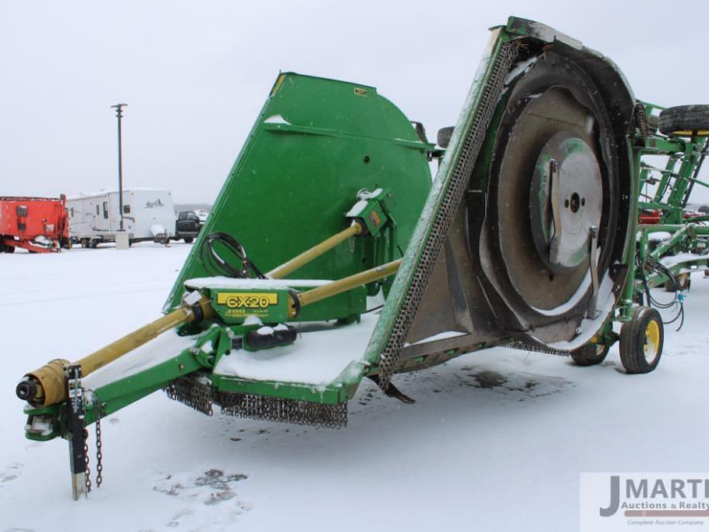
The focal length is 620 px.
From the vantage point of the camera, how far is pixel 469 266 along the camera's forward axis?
12.5 ft

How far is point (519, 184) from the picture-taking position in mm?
3984

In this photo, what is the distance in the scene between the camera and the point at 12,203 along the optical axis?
21.1m

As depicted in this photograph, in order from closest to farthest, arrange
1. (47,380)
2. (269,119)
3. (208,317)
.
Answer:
(47,380)
(208,317)
(269,119)

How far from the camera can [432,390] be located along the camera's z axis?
4571 mm

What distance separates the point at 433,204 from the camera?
324 cm

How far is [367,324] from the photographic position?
4.75 meters

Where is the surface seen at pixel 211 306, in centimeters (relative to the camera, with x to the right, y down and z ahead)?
(-79, 23, 346)

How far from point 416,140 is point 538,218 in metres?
1.91

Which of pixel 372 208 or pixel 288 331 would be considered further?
pixel 372 208

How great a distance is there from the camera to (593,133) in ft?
15.3

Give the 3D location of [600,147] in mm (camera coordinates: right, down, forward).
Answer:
(1843, -886, 4679)

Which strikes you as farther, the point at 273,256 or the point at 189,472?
the point at 273,256

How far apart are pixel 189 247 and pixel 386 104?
67.4ft

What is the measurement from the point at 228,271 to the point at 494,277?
1.77 m

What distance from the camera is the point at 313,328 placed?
4.55m

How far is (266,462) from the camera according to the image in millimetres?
3233

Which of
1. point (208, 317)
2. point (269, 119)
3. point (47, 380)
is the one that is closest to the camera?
point (47, 380)

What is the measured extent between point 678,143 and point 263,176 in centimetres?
405

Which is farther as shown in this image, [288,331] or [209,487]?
[288,331]

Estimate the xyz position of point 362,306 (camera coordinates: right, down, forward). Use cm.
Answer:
(6, 32, 488)

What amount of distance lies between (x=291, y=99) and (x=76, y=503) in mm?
3095

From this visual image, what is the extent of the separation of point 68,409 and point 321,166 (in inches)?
106
